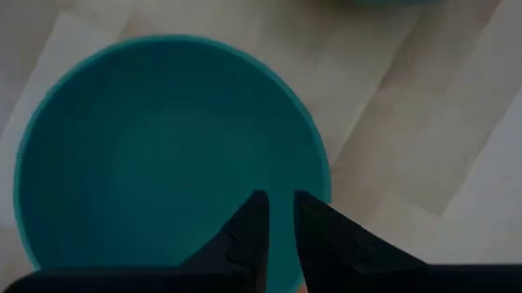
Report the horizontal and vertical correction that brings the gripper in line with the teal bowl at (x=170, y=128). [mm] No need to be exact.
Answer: 63 millimetres to the left, then 5 millimetres up
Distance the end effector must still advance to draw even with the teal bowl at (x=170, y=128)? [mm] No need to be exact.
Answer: ~83 millimetres
